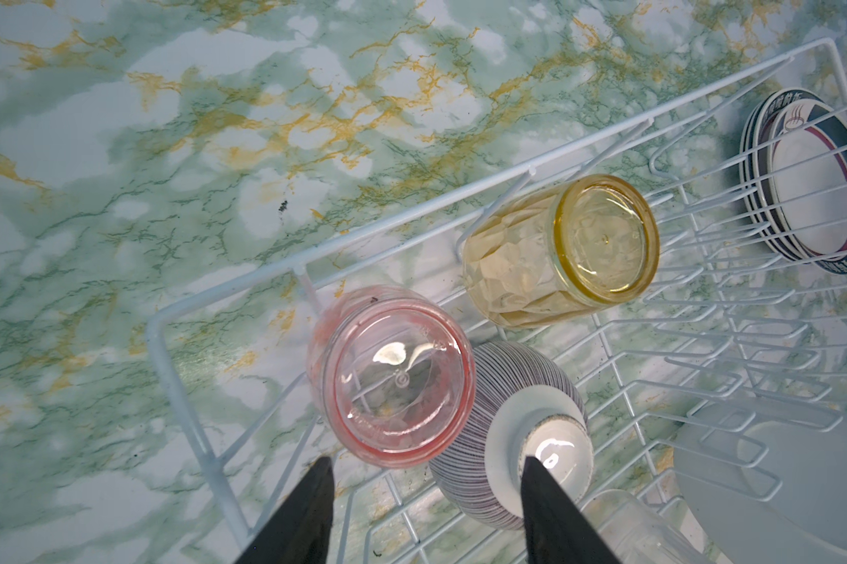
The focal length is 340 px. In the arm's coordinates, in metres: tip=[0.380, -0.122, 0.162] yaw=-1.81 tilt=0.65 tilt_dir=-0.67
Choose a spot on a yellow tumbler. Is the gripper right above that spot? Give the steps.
Yellow tumbler: at (597, 245)
Spot straight below the gripper: (391, 432)
Error right in the picture ≈ 0.103 m
Error up in the picture ≈ 0.073 m
Picture right, in the arm's axes = (cos(yaw), sin(yaw)) = (cos(-1.81), sin(-1.81)) = (-0.237, -0.972)
Picture up, in the arm's axes = (-sin(yaw), cos(yaw)) = (0.972, -0.237)
Move = error right · picture right + error up · picture up = 0.103 · (-0.237, -0.972) + 0.073 · (0.972, -0.237) = (0.047, -0.117) m
New position = tip + move = (0.380, -0.122) + (0.047, -0.117) = (0.427, -0.239) m
Length of the move = √(0.047² + (-0.117)²) = 0.126 m
Lined up (within 0.02 m)? 0.126 ≥ 0.02, so no
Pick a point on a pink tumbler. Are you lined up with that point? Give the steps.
Pink tumbler: at (392, 376)
Spot straight below the gripper: (391, 432)
Error right in the picture ≈ 0.001 m
Error up in the picture ≈ 0.020 m
Picture right, in the arm's axes = (cos(yaw), sin(yaw)) = (cos(-1.81), sin(-1.81)) = (-0.237, -0.972)
Picture up, in the arm's axes = (-sin(yaw), cos(yaw)) = (0.972, -0.237)
Move = error right · picture right + error up · picture up = 0.001 · (-0.237, -0.972) + 0.020 · (0.972, -0.237) = (0.019, -0.006) m
New position = tip + move = (0.380, -0.122) + (0.019, -0.006) = (0.399, -0.128) m
Length of the move = √(0.019² + (-0.006)²) = 0.01992 m
Lined up (within 0.02 m)? 0.01992 < 0.02, so yes
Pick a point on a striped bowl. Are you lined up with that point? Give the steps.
Striped bowl: at (507, 418)
Spot straight below the gripper: (391, 432)
Error right in the picture ≈ 0.076 m
Error up in the picture ≈ -0.011 m (as if seen from straight overhead; perspective puts the point's pixel above the landing spot)
Picture right, in the arm's axes = (cos(yaw), sin(yaw)) = (cos(-1.81), sin(-1.81)) = (-0.237, -0.972)
Picture up, in the arm's axes = (-sin(yaw), cos(yaw)) = (0.972, -0.237)
Move = error right · picture right + error up · picture up = 0.076 · (-0.237, -0.972) + (-0.011) · (0.972, -0.237) = (-0.029, -0.071) m
New position = tip + move = (0.380, -0.122) + (-0.029, -0.071) = (0.351, -0.193) m
Length of the move = √((-0.029)² + (-0.071)²) = 0.077 m
Lined up (within 0.02 m)? 0.077 ≥ 0.02, so no
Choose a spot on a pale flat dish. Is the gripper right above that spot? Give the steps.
Pale flat dish: at (784, 497)
Spot straight below the gripper: (391, 432)
Error right in the picture ≈ 0.286 m
Error up in the picture ≈ -0.077 m
Picture right, in the arm's axes = (cos(yaw), sin(yaw)) = (cos(-1.81), sin(-1.81)) = (-0.237, -0.972)
Picture up, in the arm's axes = (-sin(yaw), cos(yaw)) = (0.972, -0.237)
Move = error right · picture right + error up · picture up = 0.286 · (-0.237, -0.972) + (-0.077) · (0.972, -0.237) = (-0.143, -0.260) m
New position = tip + move = (0.380, -0.122) + (-0.143, -0.260) = (0.237, -0.382) m
Length of the move = √((-0.143)² + (-0.260)²) = 0.297 m
Lined up (within 0.02 m)? 0.297 ≥ 0.02, so no
